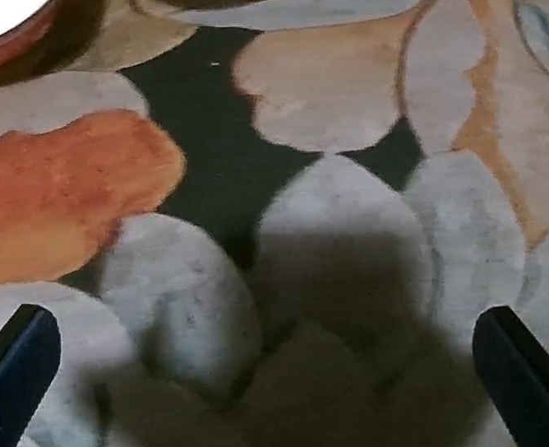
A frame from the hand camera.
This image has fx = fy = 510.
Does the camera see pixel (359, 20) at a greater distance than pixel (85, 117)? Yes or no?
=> Yes.
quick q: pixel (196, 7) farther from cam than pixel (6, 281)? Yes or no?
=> Yes.
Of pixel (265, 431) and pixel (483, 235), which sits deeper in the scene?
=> pixel (483, 235)
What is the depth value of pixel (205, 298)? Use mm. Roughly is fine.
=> 211
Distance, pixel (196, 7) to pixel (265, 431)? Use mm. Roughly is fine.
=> 223
